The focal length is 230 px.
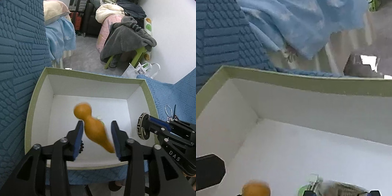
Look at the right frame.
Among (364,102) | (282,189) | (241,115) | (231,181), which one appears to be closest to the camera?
(364,102)

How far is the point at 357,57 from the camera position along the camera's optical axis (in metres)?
1.02

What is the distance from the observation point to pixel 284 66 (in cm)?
46.3

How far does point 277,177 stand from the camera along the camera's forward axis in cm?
26.4

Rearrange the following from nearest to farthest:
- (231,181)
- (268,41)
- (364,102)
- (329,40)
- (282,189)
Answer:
(364,102) → (282,189) → (231,181) → (268,41) → (329,40)

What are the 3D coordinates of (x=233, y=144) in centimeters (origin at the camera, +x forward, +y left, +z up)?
(31.0, 8.8, -6.3)

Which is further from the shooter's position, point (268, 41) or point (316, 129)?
point (268, 41)

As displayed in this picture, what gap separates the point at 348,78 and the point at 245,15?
0.26 meters

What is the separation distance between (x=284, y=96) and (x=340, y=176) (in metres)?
0.11

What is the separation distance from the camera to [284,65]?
0.46 metres

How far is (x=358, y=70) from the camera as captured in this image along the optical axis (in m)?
0.96

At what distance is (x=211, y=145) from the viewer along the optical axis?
280 millimetres

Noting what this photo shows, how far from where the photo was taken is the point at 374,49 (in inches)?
40.51

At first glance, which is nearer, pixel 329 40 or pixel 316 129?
pixel 316 129

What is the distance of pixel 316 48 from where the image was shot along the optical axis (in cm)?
52.9

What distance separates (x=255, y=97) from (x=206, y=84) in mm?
67

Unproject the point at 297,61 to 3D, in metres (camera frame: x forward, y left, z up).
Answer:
(0.497, -0.007, 0.082)

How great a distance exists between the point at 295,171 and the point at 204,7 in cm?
24.8

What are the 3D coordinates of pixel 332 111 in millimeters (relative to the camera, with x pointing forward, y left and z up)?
(229, -39, -13)

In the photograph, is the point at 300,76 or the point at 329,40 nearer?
the point at 300,76

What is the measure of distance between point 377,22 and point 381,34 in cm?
13.3

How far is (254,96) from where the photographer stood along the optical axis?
0.29 m

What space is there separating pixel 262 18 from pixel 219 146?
0.748ft
